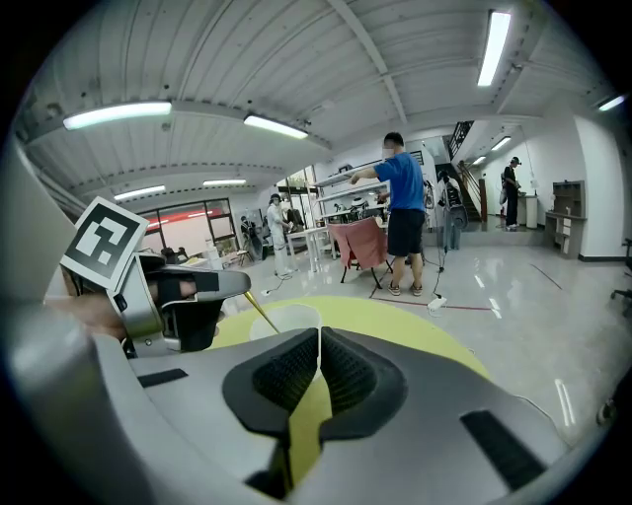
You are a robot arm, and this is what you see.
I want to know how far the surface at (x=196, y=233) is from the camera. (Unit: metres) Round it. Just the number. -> 4.7
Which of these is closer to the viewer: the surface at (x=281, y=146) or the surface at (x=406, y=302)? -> surface at (x=406, y=302)
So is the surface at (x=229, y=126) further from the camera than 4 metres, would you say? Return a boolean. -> false
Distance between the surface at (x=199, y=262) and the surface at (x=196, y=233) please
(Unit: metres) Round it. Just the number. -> 4.6
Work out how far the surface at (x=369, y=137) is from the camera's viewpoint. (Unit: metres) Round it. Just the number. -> 3.1
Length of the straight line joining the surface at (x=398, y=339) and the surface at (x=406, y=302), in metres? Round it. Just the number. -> 1.5
